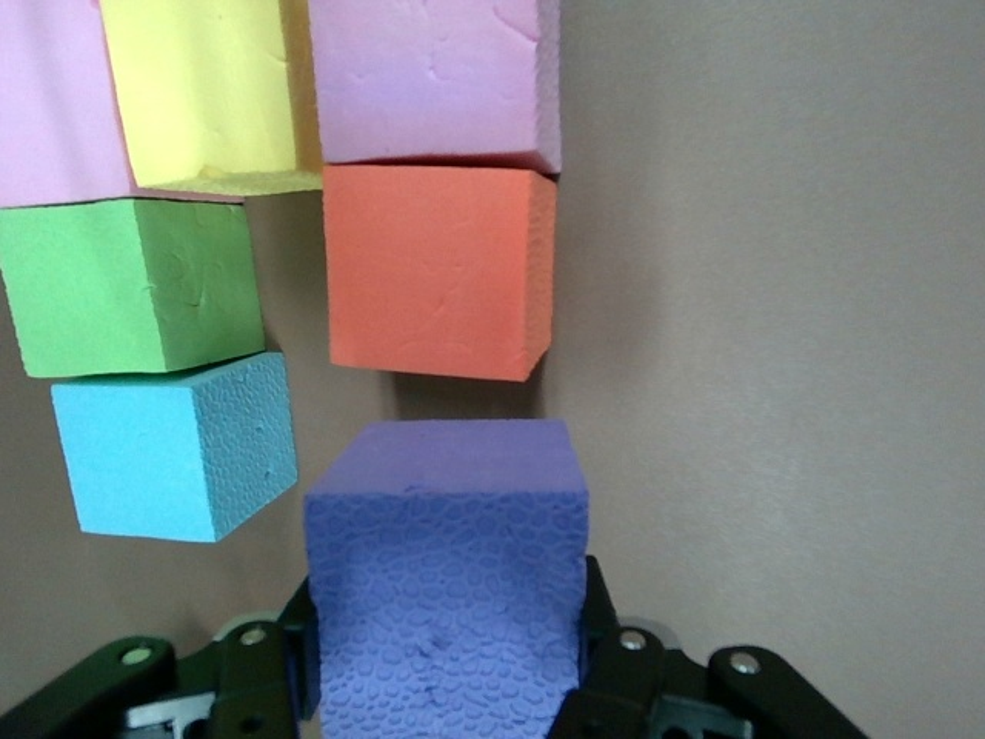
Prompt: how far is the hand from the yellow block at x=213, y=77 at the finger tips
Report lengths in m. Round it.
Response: Roughly 0.17 m

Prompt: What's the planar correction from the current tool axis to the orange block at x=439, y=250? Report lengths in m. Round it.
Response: Left: 0.01 m / up: 0.10 m

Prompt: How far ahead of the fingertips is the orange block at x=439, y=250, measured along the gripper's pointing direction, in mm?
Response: Roughly 13 mm

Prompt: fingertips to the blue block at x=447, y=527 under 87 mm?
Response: Yes

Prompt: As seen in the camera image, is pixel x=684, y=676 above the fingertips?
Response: No

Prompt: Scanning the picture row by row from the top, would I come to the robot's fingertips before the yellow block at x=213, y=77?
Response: No

